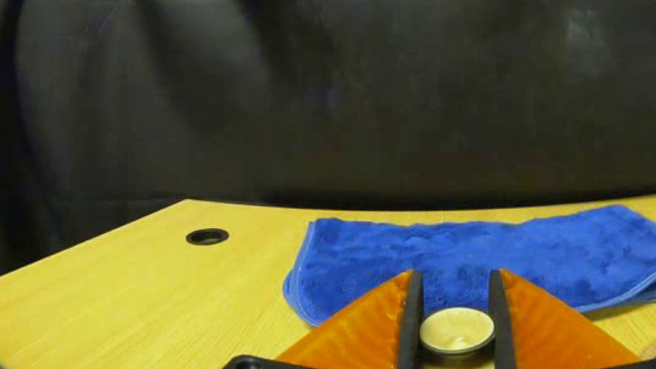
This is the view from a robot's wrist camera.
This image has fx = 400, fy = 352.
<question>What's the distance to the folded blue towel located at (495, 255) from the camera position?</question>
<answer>281 mm</answer>
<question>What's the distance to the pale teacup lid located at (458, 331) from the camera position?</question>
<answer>116 mm</answer>
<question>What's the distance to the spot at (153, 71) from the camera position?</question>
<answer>543 mm</answer>
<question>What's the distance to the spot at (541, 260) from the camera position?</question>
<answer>263 mm</answer>
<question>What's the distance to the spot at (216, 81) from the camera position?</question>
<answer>531 mm</answer>
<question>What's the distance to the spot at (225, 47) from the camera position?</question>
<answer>510 mm</answer>
